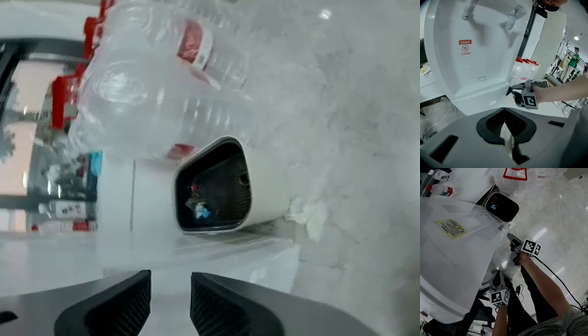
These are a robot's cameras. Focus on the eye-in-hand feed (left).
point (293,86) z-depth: 406 mm
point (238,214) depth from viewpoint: 322 mm
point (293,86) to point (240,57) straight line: 234 mm
